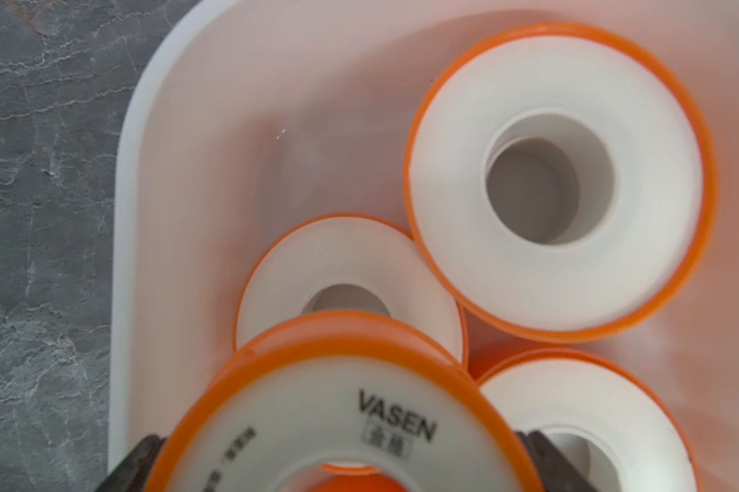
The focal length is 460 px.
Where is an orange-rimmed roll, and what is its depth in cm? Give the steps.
Location: (345, 387)
Edges: (159, 456), (526, 453)
Size in pixels = sqrt((526 - 159)^2 + (456 - 453)^2) = 367 px
Actual size: about 6.0 cm
Distance from the camera = focal length * actual size / size in pixels = 460 * 6.0 / 367 = 7.5 cm
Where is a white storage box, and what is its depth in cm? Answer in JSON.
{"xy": [286, 79], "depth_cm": 14.3}
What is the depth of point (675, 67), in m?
0.12
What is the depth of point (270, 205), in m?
0.17
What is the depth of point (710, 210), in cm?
10.5
